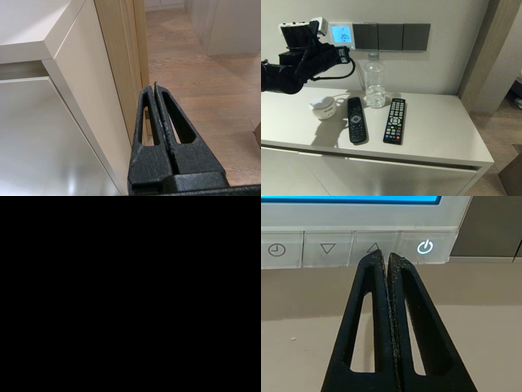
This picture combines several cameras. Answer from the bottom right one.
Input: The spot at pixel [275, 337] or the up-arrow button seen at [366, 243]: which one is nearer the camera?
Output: The up-arrow button seen at [366, 243], I think.
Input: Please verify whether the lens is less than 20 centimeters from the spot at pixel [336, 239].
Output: Yes.
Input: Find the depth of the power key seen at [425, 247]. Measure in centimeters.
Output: Roughly 12.7 centimeters.
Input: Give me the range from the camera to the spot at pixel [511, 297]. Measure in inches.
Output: Maybe 7.5 inches.
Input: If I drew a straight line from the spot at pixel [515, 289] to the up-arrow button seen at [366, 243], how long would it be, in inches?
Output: approx 3.9 inches
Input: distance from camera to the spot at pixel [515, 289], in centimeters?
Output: About 18.7 centimeters from the camera.
